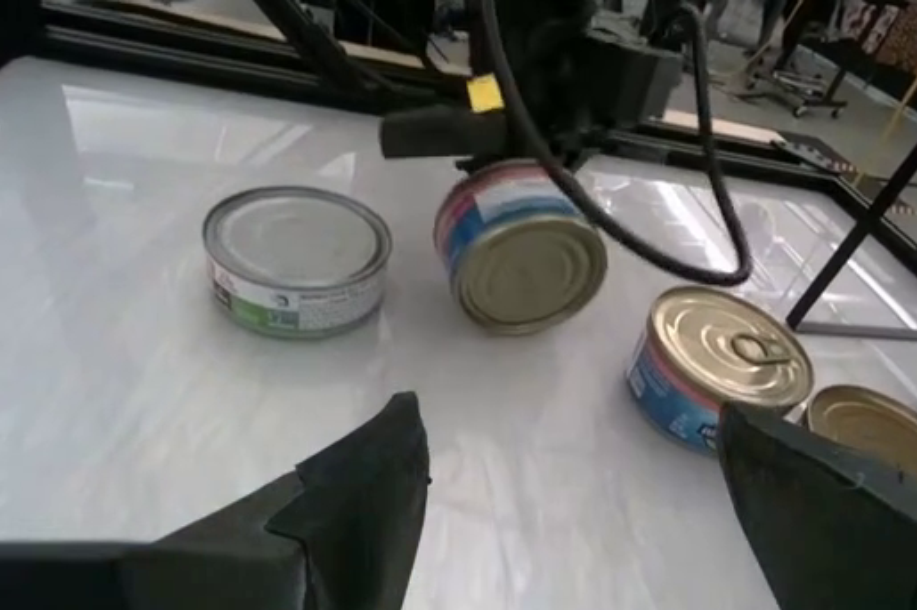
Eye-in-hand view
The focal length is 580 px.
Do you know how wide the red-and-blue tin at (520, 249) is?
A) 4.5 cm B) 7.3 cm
B
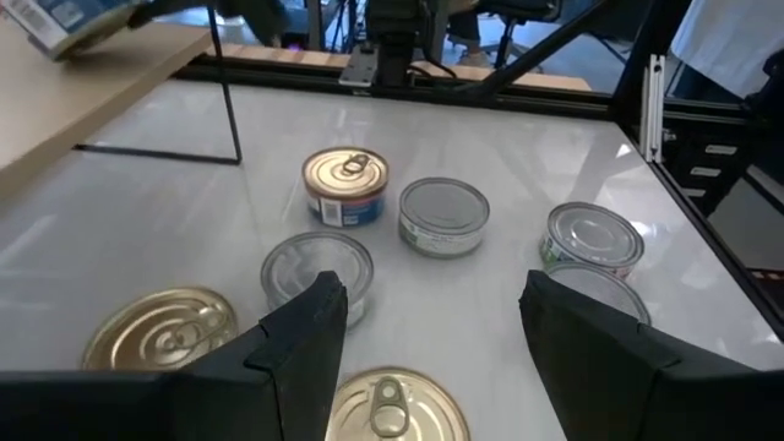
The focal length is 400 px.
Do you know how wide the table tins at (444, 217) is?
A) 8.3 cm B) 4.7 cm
A
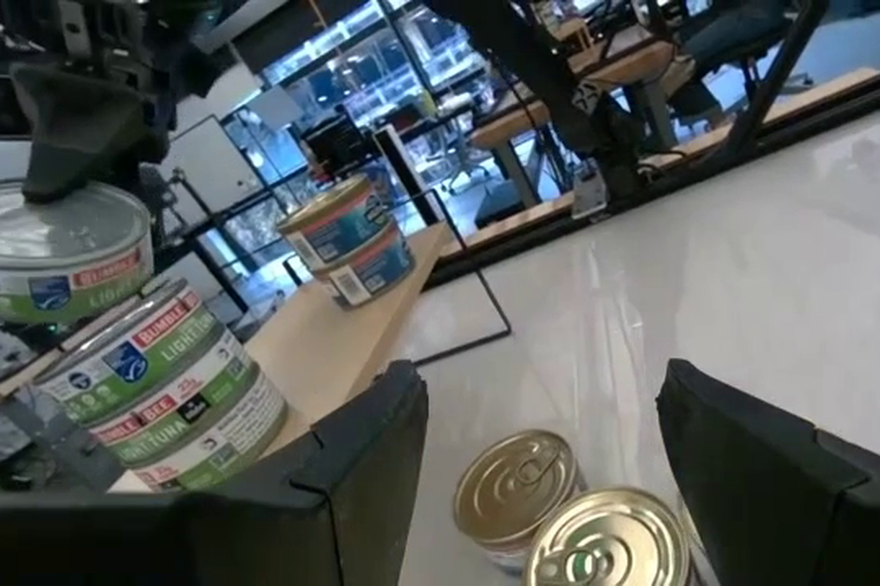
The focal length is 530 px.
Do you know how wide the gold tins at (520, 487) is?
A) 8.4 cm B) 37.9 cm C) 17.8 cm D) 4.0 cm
A
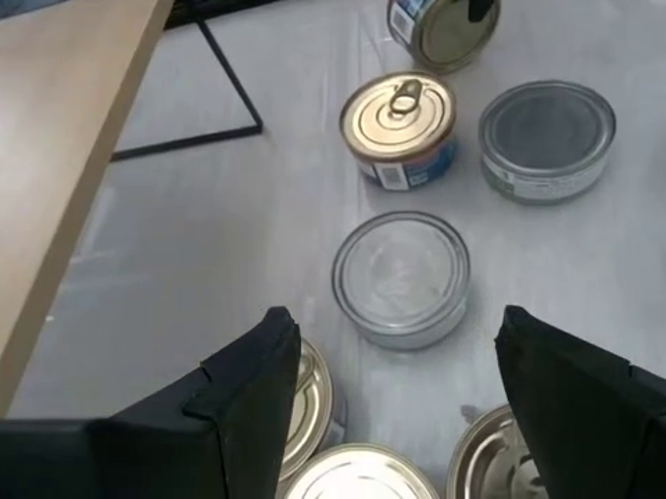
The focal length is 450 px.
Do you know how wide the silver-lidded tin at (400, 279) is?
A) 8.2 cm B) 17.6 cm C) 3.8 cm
A
